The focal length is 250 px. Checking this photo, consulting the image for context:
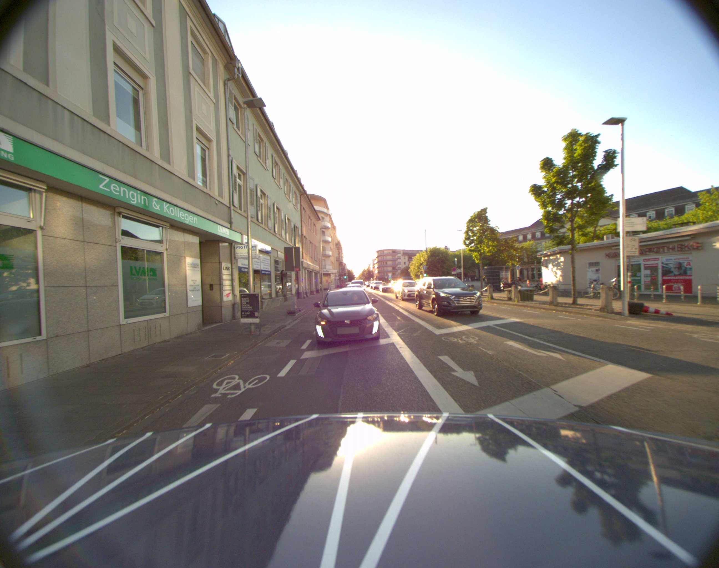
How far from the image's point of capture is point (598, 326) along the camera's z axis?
319 inches

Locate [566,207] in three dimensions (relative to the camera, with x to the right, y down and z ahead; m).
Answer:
(9.70, -3.73, 11.93)

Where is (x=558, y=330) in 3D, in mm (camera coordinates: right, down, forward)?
(5928, 1316, 7563)

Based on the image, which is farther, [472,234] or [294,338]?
[472,234]

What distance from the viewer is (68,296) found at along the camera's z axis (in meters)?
4.60

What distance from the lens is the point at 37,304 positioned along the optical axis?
163 inches

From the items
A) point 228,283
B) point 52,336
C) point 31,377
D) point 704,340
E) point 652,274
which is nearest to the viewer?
point 31,377

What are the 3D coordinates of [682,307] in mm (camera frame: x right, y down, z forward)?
(13664, 877, 10722)

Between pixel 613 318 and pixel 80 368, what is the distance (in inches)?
601

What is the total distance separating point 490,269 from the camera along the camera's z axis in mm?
26997

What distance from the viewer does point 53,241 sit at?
4.41 meters

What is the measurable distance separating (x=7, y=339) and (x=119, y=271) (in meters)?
2.12

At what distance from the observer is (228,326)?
32.9 feet

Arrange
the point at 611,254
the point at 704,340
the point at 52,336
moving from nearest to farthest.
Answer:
1. the point at 52,336
2. the point at 704,340
3. the point at 611,254

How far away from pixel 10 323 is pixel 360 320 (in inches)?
245

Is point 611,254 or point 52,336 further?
point 611,254

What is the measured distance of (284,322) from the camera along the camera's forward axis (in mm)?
10718

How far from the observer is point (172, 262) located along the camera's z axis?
7.28 metres

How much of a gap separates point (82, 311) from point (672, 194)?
124293 millimetres

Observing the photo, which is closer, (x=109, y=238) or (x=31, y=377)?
(x=31, y=377)

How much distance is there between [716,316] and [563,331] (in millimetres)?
6125

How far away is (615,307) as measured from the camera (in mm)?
11739

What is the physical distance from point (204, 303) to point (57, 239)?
18.2 feet
